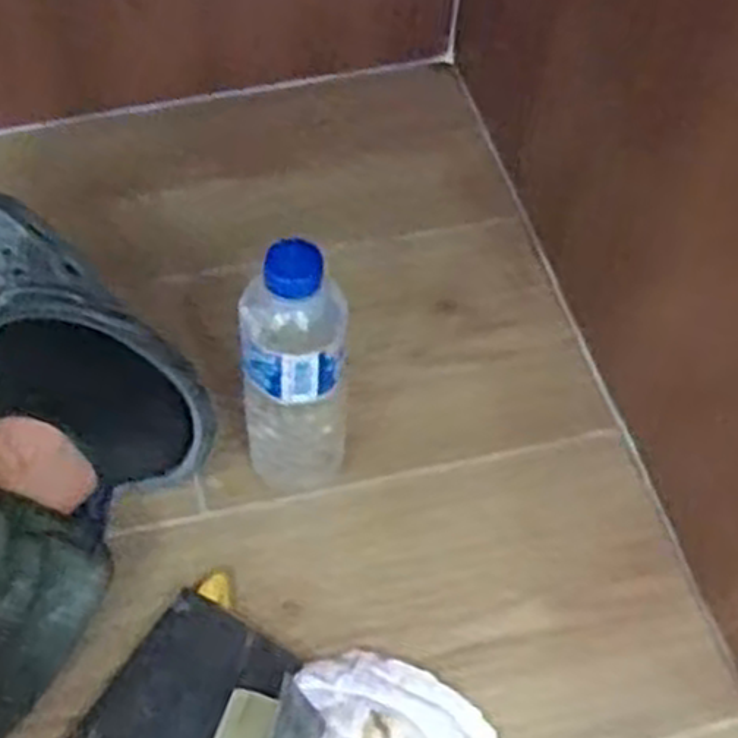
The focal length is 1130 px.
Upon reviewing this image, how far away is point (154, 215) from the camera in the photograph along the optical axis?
0.900 m

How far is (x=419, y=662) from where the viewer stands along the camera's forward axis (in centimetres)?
68.3

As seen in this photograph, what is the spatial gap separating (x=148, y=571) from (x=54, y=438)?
12.1 cm

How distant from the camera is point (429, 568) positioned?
72.9 cm

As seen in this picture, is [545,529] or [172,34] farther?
[172,34]

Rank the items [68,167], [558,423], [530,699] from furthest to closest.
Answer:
[68,167] > [558,423] > [530,699]

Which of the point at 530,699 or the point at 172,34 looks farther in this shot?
the point at 172,34

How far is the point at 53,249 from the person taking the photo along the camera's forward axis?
74.3 cm

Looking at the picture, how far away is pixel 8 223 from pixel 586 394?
41.7cm

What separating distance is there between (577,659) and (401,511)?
0.145 metres

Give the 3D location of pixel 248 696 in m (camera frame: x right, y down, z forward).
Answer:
(-0.070, 0.188, 0.645)

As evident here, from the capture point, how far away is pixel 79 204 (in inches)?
34.92

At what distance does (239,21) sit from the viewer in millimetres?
940

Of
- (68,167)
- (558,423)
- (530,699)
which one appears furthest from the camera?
(68,167)

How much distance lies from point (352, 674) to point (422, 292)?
314mm

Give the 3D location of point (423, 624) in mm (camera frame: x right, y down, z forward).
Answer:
(33, 158, 703)

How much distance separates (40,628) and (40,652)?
1.4 centimetres

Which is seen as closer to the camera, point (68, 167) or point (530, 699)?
point (530, 699)

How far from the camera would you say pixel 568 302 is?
0.857 meters

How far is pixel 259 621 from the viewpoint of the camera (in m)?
0.697

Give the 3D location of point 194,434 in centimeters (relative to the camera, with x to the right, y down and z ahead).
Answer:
(-10.8, 4.0, 68.8)

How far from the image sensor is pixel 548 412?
794 millimetres

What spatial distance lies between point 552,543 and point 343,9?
1.608 ft
